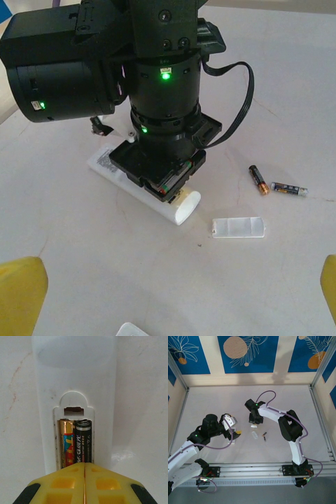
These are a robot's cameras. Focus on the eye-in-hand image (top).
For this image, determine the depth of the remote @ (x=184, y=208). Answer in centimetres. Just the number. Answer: 33.4
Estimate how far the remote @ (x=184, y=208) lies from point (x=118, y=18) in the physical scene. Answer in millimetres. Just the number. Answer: 229
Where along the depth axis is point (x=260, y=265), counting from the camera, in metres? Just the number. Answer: 0.292
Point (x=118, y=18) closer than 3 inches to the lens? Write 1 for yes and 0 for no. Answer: 0
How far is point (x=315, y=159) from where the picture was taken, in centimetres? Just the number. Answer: 35.3
